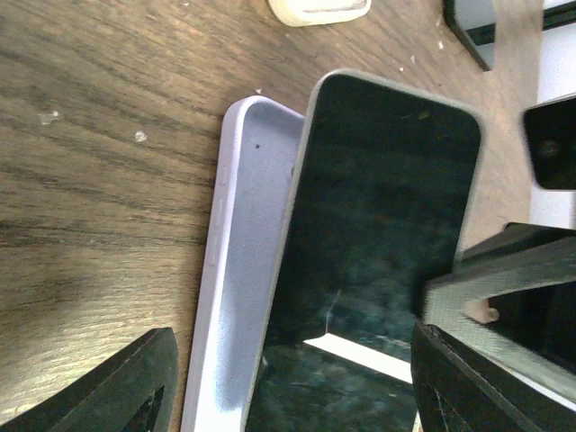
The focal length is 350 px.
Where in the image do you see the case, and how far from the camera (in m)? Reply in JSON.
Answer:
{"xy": [238, 297], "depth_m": 0.151}

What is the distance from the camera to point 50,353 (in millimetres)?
101

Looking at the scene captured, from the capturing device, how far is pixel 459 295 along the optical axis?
13.0cm

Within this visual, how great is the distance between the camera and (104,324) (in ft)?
0.367

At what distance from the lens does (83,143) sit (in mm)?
105

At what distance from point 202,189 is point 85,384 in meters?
0.085

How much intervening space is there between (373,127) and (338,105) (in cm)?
1.4

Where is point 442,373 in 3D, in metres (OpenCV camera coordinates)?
(0.033, 0.033, 0.076)

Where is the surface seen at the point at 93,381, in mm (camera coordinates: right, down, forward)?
(-36, 30, 64)

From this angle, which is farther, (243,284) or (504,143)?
(504,143)

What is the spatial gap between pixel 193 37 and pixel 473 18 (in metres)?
0.333

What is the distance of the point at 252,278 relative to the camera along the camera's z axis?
0.514ft

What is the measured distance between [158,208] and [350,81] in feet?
0.257

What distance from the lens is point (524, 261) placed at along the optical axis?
0.130 metres

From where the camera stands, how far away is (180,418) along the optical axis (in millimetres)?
134

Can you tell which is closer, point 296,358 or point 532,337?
point 296,358

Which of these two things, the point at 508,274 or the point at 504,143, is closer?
the point at 508,274

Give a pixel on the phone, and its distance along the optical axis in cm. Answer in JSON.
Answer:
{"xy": [382, 216], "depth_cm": 12.6}

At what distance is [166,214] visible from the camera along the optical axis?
0.126 metres
